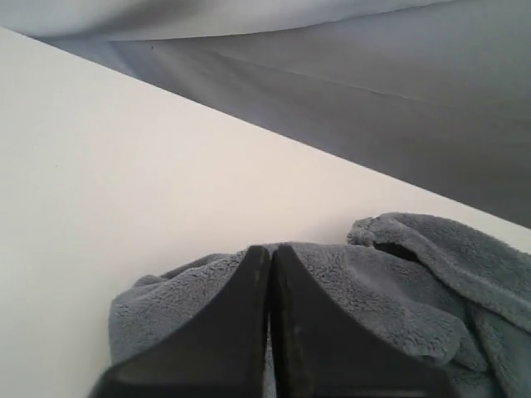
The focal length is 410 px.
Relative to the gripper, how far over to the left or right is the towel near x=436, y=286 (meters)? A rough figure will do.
0.12 m right
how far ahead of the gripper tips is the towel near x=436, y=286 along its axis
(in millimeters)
roughly 141 mm
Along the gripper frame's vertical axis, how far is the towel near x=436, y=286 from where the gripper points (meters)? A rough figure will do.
0.09 m down
